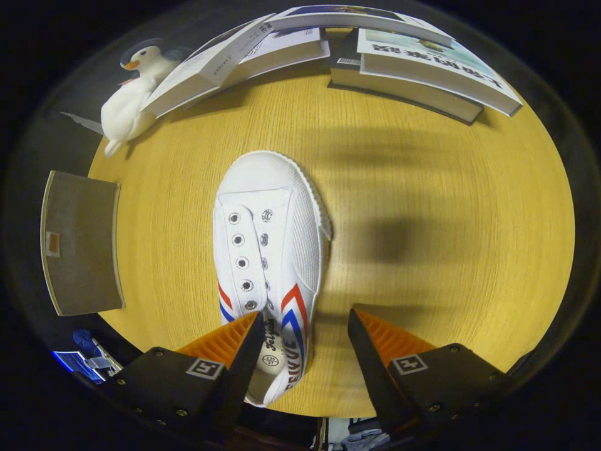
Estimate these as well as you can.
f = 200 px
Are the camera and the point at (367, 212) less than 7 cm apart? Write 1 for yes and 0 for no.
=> 0
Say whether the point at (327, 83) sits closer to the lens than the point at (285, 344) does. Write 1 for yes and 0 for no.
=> 0
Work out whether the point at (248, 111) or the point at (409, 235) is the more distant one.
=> That would be the point at (248, 111).
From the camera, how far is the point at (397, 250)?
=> I'd say 15.2 cm.
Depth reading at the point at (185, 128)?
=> Roughly 23.8 cm.
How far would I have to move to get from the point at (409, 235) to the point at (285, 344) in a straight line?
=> It's about 13.9 cm.
